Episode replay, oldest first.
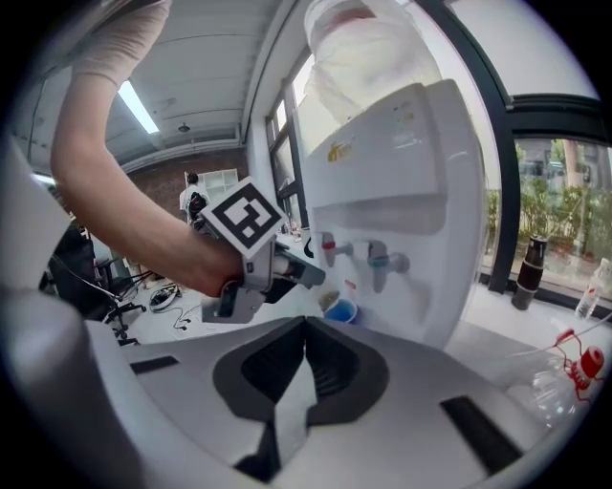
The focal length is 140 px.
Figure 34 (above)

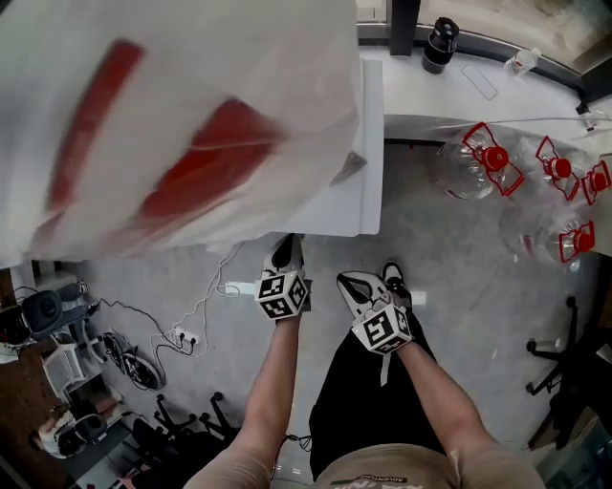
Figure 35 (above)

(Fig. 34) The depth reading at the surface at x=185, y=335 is 0.805 metres.
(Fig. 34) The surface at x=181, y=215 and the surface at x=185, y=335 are 2.875 metres apart.
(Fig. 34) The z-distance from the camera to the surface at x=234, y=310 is 0.203 metres.
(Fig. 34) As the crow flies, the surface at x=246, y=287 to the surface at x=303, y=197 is 1.589 metres.
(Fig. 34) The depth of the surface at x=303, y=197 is 1.659 metres.
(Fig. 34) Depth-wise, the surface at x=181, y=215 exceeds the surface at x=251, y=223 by 2.355 metres.
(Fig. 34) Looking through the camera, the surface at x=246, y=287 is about 0.207 metres away.
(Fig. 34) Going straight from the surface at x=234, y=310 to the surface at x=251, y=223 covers 0.141 metres.
